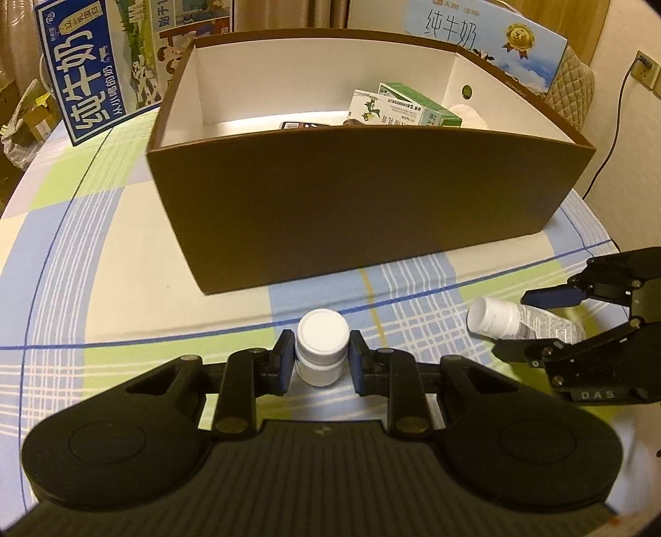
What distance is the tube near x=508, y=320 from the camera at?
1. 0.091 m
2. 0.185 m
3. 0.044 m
2. 0.185 m
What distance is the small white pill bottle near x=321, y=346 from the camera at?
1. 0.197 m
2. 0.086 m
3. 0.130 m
3. 0.130 m
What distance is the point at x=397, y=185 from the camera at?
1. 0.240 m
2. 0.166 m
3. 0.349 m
2. 0.166 m
